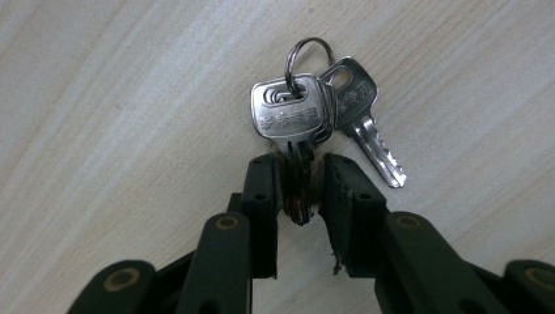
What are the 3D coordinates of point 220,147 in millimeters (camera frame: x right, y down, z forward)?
(-22, -4, 109)

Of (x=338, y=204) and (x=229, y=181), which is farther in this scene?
(x=229, y=181)

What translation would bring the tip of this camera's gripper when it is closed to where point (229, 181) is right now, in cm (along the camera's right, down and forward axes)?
(-2.9, 0.2, -0.1)

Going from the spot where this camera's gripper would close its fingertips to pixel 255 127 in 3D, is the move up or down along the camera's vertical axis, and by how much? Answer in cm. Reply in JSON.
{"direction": "up", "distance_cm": 1.8}

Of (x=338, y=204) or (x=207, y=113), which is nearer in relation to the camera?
(x=338, y=204)

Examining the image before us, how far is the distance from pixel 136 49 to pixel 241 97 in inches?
1.61

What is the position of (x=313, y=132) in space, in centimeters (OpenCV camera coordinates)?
(1.3, -0.9, 10.1)

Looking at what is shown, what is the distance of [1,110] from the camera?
0.106 meters

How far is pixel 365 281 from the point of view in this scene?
12.3 cm

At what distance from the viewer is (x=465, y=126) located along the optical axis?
0.352ft

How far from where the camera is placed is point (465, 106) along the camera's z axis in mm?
105

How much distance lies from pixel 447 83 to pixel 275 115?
6.4cm

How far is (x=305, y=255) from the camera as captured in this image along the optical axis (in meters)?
0.120

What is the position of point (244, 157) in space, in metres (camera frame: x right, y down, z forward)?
(-0.013, 0.000, 0.110)

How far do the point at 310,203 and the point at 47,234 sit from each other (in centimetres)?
11.1

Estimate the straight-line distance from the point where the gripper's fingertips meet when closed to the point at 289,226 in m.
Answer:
0.021

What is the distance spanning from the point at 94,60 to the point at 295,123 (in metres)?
0.076

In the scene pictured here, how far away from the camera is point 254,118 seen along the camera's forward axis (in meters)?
0.105

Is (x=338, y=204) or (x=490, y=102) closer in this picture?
(x=338, y=204)

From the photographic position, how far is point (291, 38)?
100mm

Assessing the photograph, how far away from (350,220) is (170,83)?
7.9cm

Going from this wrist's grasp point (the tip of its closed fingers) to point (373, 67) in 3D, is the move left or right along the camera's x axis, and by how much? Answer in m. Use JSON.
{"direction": "right", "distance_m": 0.025}

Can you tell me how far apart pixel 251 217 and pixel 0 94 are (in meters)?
0.109

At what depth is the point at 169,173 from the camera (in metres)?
0.112

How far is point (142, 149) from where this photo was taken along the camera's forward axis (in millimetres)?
110
